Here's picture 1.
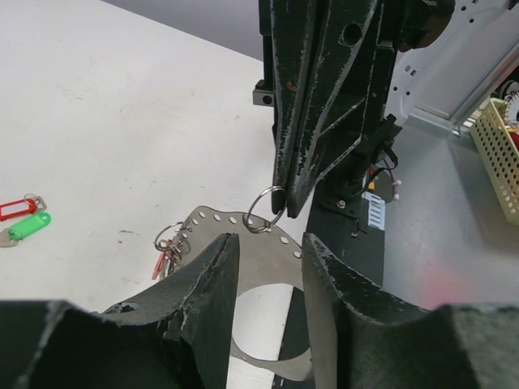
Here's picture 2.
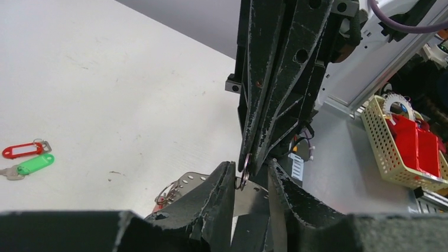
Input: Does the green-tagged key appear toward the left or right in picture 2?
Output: left
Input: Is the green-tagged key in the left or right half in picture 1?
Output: left
